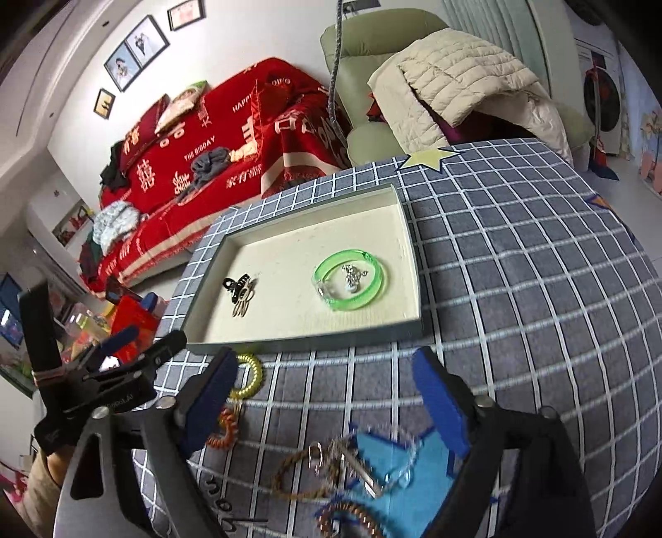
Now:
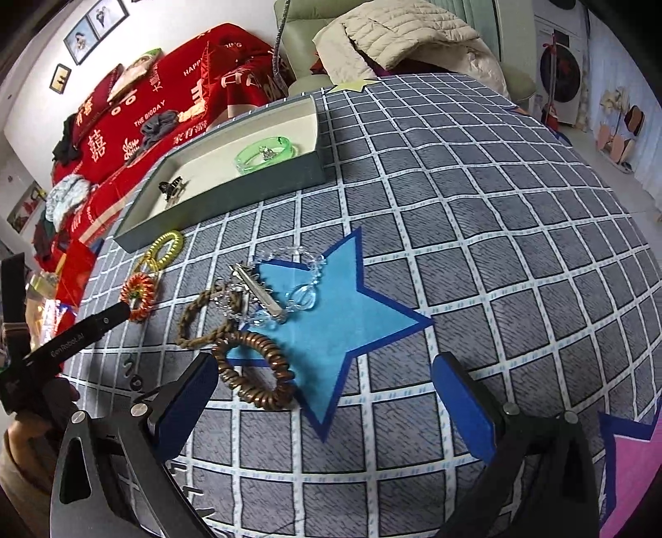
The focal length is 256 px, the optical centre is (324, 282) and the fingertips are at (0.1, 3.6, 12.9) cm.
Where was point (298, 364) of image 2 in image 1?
[389, 526]
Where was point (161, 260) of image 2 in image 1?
[240, 391]
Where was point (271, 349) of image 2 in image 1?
[367, 517]
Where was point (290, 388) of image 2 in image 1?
out of view
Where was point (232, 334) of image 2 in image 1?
[334, 503]
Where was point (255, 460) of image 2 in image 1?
out of view
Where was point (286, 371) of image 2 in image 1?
[379, 532]
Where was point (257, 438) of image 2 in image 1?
out of view
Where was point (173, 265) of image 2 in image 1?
[254, 400]
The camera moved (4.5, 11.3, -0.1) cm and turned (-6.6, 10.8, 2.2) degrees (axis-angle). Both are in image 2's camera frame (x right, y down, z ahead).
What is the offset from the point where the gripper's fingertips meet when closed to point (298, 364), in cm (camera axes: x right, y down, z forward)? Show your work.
In image 1: (389, 526)
Lens distortion: too large to triangulate
Depth by eye: about 14.3 cm
Right of the camera = (x - centre x) * depth / focal length = (298 - 324) * 14.3 / 256 = -1.5 cm
Down from the camera = (y - centre y) * depth / focal length = (364 - 282) * 14.3 / 256 = 4.6 cm
Offset = (right, down, depth) - fingertips = (-1.5, 4.6, 14.3) - (0.1, 3.6, 12.9) = (-1.6, 1.0, 1.4) cm
Between the fingers? maybe
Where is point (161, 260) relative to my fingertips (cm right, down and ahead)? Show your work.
In image 1: (240, 391)
Lens distortion: too large to triangulate
Depth by eye: about 22.8 cm
Right of the camera: about -17.1 cm
Down from the camera: about -2.4 cm
Offset = (right, down, depth) - fingertips = (-17.1, -2.4, 22.8) - (0.1, 3.6, 12.9) = (-17.2, -6.0, 9.9) cm
Between the fingers? no
